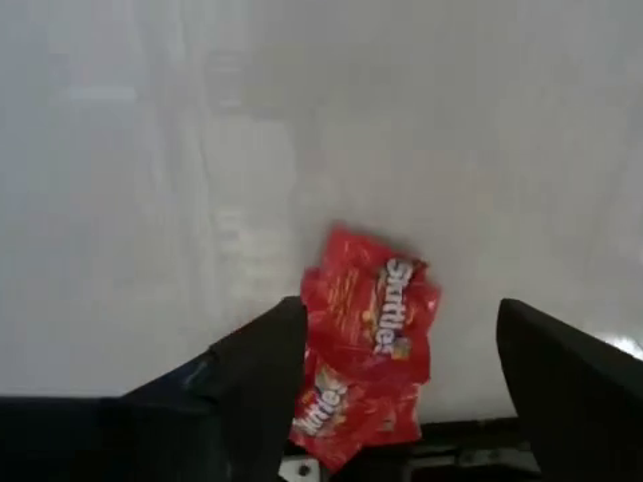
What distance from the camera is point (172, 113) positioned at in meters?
0.208

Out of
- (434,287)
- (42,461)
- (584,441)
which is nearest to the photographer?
(42,461)

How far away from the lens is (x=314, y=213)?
9.29 inches

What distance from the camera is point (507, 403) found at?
0.315m

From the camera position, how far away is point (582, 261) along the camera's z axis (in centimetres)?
26.1

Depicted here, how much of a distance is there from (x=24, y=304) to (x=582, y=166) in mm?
321

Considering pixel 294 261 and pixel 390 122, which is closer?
pixel 390 122

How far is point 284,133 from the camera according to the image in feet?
0.707

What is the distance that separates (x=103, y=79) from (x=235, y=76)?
58mm

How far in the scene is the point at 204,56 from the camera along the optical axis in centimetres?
19.8

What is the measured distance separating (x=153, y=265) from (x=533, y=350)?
21.2cm

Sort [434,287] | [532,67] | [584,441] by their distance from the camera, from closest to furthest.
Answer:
[584,441], [532,67], [434,287]

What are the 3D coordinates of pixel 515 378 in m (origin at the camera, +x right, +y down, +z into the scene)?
(0.042, 0.030, 0.090)

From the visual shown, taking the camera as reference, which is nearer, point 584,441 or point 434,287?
point 584,441

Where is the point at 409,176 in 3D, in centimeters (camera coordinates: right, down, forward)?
(4.7, -3.5, 22.9)

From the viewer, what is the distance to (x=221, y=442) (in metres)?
0.058

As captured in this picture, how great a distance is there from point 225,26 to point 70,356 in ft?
0.699

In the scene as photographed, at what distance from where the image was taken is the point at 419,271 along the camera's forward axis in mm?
245

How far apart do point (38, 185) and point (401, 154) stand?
0.181 metres

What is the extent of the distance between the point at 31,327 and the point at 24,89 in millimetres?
136

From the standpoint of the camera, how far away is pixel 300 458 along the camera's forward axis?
0.960ft

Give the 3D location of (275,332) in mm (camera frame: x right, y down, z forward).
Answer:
(-9, 18, 85)
